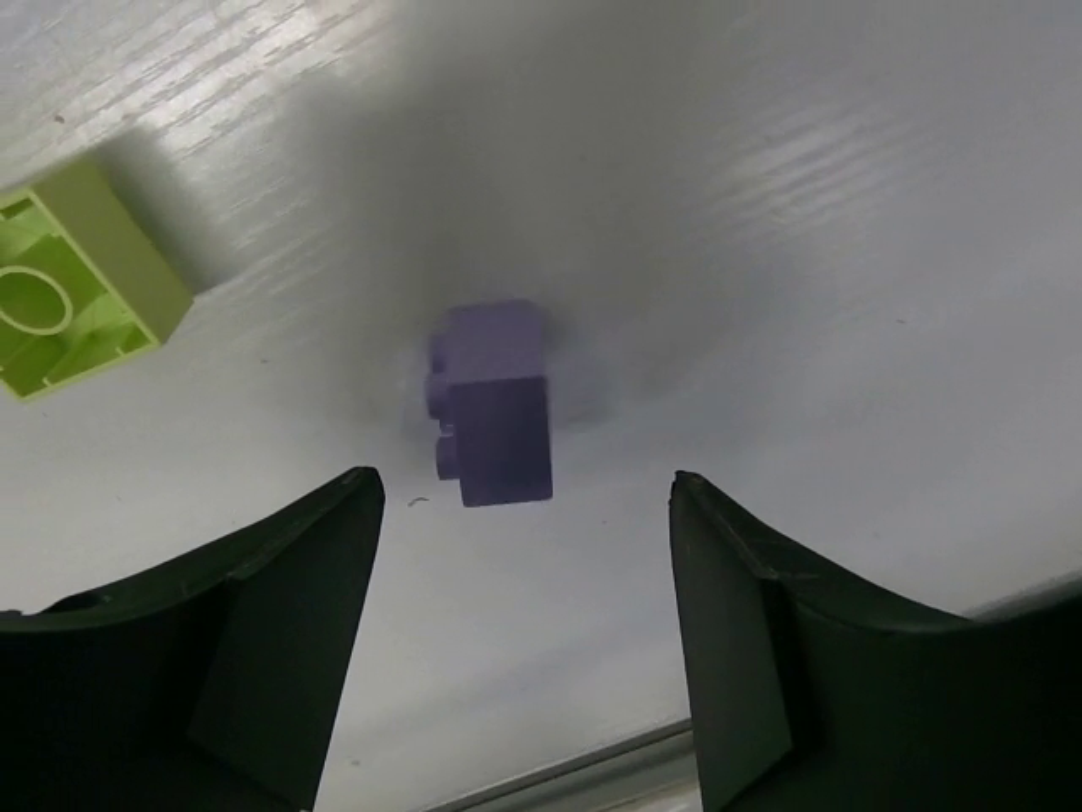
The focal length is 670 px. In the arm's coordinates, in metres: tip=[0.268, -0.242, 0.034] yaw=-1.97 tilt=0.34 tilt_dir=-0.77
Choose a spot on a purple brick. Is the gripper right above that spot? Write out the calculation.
Purple brick: at (491, 406)
Going straight down, the gripper lands at: (514, 486)
Error right in the picture ≈ -0.005 m
Error up in the picture ≈ 0.026 m
Picture right, in the arm's axes = (cos(yaw), sin(yaw)) = (cos(-1.97), sin(-1.97)) = (-0.389, -0.921)
Picture up, in the arm's axes = (-sin(yaw), cos(yaw)) = (0.921, -0.389)
Move = error right · picture right + error up · picture up = -0.005 · (-0.389, -0.921) + 0.026 · (0.921, -0.389) = (0.026, -0.006) m
Target = tip + move = (0.268, -0.242) + (0.026, -0.006) = (0.294, -0.248) m
Length of the move = √(0.026² + (-0.006)²) = 0.027 m
Lined up (within 0.02 m)? 0.027 ≥ 0.02, so no
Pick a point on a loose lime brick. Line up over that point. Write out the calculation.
Loose lime brick: at (76, 296)
Going straight down, the gripper lands at: (514, 486)
Error right in the picture ≈ -0.076 m
Error up in the picture ≈ 0.049 m
Picture right, in the arm's axes = (cos(yaw), sin(yaw)) = (cos(-1.97), sin(-1.97)) = (-0.389, -0.921)
Picture up, in the arm's axes = (-sin(yaw), cos(yaw)) = (0.921, -0.389)
Move = error right · picture right + error up · picture up = -0.076 · (-0.389, -0.921) + 0.049 · (0.921, -0.389) = (0.075, 0.051) m
Target = tip + move = (0.268, -0.242) + (0.075, 0.051) = (0.343, -0.191) m
Length of the move = √(0.075² + 0.051²) = 0.091 m
Lined up already (within 0.02 m)? 0.091 ≥ 0.02, so no
